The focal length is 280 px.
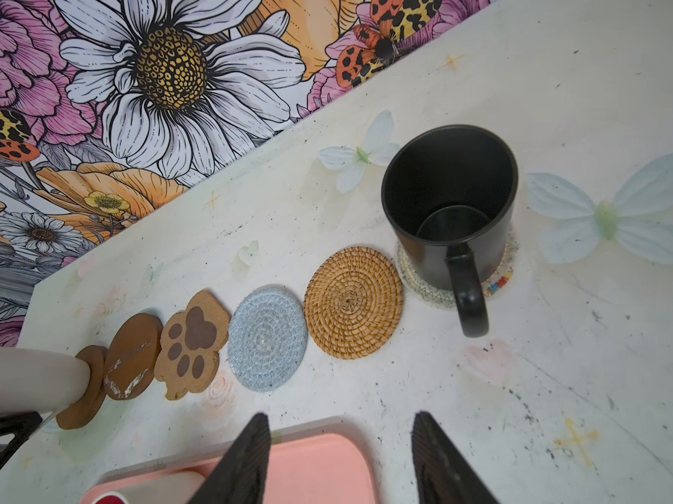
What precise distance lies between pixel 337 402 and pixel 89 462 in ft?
1.217

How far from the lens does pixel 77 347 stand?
476mm

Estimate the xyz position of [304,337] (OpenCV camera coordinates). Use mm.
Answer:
(-33, 84, 290)

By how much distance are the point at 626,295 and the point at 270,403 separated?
1.019ft

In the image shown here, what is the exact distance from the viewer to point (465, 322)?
17.1cm

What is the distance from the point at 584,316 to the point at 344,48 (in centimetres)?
39.3

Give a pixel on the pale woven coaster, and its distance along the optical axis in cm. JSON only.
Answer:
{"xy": [499, 279], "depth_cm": 23.3}

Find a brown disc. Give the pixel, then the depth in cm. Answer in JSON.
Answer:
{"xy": [84, 401], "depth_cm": 39.8}

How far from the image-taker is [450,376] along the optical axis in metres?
0.225

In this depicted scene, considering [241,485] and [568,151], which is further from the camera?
[568,151]

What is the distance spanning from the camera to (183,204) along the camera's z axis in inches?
19.32

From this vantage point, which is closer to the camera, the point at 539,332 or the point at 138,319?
the point at 539,332

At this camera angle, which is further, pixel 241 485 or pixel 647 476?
pixel 647 476

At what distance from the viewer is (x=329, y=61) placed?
0.402 metres

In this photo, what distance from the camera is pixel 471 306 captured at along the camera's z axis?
165mm

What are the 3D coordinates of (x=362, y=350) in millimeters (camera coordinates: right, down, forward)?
(25, 87, 260)

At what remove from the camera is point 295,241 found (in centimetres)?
35.1

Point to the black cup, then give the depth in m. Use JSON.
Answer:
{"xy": [447, 209], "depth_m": 0.255}

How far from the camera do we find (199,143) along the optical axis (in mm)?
465

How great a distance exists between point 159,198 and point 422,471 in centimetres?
60.5
